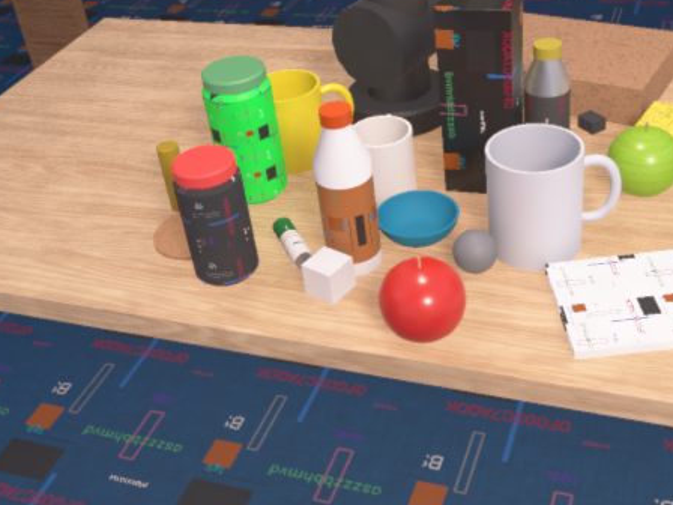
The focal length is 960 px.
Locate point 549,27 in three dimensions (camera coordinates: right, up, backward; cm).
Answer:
(27.5, 29.1, -122.3)

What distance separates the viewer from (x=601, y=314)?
0.830 meters

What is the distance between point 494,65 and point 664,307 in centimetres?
28.3

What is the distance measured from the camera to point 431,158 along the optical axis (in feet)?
3.583

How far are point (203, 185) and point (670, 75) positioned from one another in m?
0.627

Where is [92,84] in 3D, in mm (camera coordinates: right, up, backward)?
(-345, 237, -1361)

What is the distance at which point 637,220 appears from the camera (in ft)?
3.117

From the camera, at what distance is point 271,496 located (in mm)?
1711

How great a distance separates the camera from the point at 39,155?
1.208 meters

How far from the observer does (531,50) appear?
117.6 cm

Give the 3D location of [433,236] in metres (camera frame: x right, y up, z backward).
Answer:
(0.094, 0.015, -0.926)

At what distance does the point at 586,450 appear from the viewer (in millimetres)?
1704

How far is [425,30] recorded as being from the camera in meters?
1.087

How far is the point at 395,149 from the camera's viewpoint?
97.8 cm
